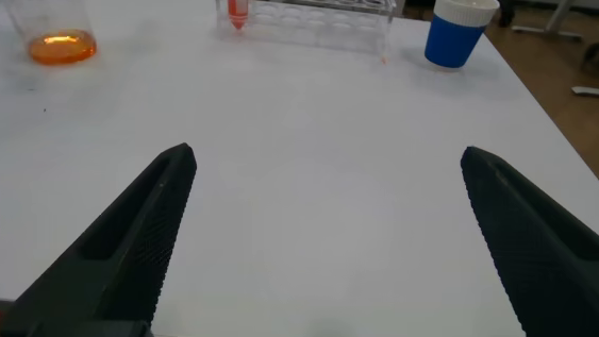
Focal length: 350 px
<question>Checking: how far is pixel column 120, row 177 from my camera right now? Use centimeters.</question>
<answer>The camera is 30.0 centimeters from pixel column 120, row 177.</answer>
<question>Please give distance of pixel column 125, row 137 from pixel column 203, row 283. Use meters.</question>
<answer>Somewhere around 0.181 meters.</answer>
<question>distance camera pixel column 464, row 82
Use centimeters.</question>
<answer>I'd estimate 47.4 centimeters.</answer>
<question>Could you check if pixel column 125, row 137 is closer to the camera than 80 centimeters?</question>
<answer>Yep</answer>
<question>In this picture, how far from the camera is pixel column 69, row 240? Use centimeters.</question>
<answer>About 25.1 centimeters from the camera.</answer>
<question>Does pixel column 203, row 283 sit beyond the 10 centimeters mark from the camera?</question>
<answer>Yep</answer>
